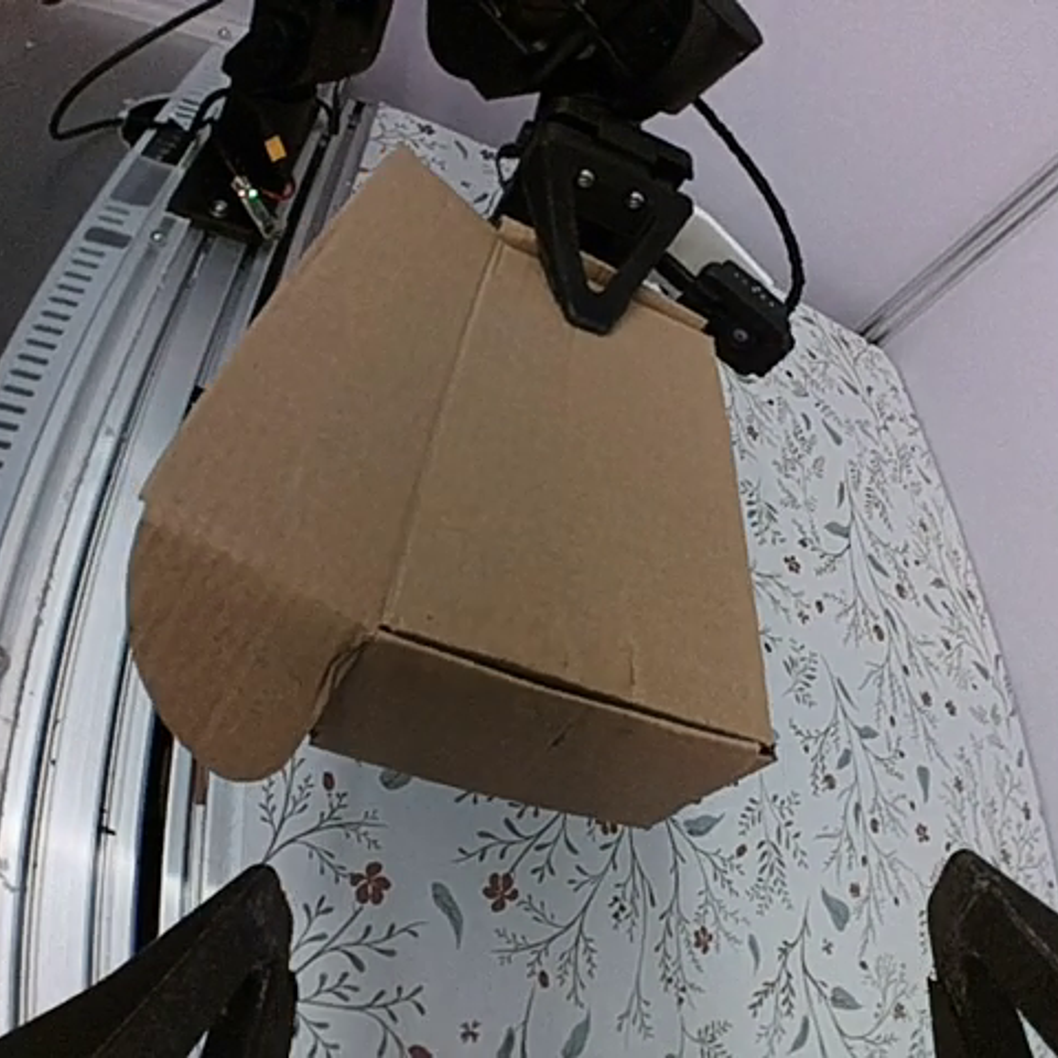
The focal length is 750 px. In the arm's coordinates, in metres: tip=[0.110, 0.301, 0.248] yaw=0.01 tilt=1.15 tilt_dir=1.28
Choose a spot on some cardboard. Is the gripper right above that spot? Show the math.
Cardboard: at (444, 530)
Spot straight below the gripper: (289, 945)
Error right in the image ~ -0.017 m (measured in the arm's xy plane; from this camera angle, the point appears right of the landing spot)
Error up in the image ~ 0.076 m
Image right, in the arm's axes = (cos(yaw), sin(yaw)) = (cos(0.01), sin(0.01)) = (1.000, 0.010)
Image up, in the arm's axes = (-sin(yaw), cos(yaw)) = (-0.010, 1.000)
Move = error right * image right + error up * image up = -0.017 * (1.000, 0.010) + 0.076 * (-0.010, 1.000) = (-0.018, 0.076) m
Goal = tip + move = (0.110, 0.301) + (-0.018, 0.076) = (0.092, 0.377) m
Length of the move = sqrt((-0.018)**2 + 0.076**2) = 0.078 m
Lined up (within 0.02 m)? 0.078 >= 0.02, so no
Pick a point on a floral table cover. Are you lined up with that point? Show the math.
Floral table cover: at (468, 924)
Spot straight below the gripper: (289, 945)
Error right in the image ~ 0.081 m
Error up in the image ~ 0.019 m
Image right, in the arm's axes = (cos(yaw), sin(yaw)) = (cos(0.01), sin(0.01)) = (1.000, 0.010)
Image up, in the arm's axes = (-sin(yaw), cos(yaw)) = (-0.010, 1.000)
Move = error right * image right + error up * image up = 0.081 * (1.000, 0.010) + 0.019 * (-0.010, 1.000) = (0.081, 0.020) m
Goal = tip + move = (0.110, 0.301) + (0.081, 0.020) = (0.191, 0.321) m
Length of the move = sqrt(0.081**2 + 0.020**2) = 0.083 m
Lined up (within 0.02 m)? 0.083 >= 0.02, so no
